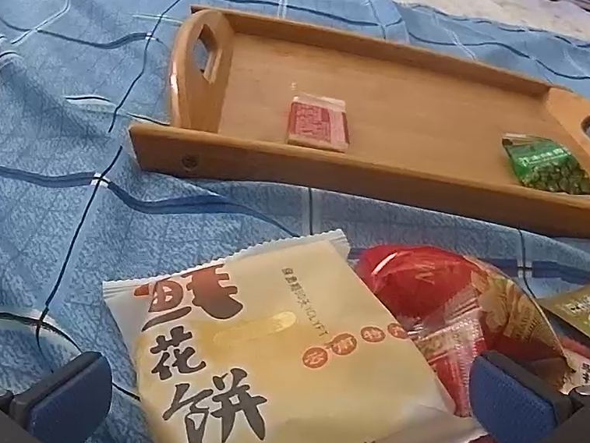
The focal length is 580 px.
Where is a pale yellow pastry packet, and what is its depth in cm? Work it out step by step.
Position in the image: (287, 395)
Edges: (145, 413), (416, 348)
Apparent size = sqrt((416 - 145)**2 + (413 - 348)**2) = 279 px
Physical size ~ 7.8 cm
Depth = focal length * physical size / apparent size = 580 * 7.8 / 279 = 16.2 cm
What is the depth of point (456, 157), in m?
0.362
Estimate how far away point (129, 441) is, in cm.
15.5
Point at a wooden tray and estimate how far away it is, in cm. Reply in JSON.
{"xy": [429, 118], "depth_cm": 41.2}
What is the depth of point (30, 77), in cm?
31.0
